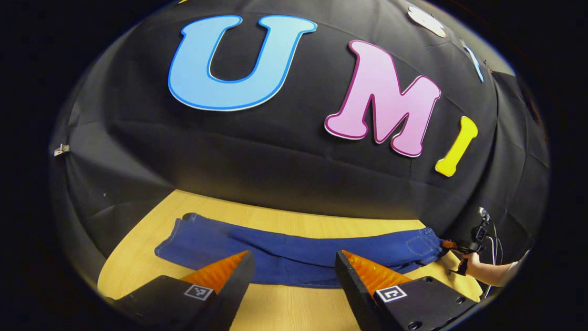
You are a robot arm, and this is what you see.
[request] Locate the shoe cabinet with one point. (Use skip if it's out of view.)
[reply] skip
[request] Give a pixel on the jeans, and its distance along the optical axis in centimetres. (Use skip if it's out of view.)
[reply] (x=298, y=251), 40.8 cm
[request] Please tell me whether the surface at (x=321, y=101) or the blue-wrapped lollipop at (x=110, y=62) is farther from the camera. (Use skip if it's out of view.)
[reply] skip
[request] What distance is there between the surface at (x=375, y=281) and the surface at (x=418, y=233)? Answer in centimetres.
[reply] Roughly 69.8 cm in a straight line.
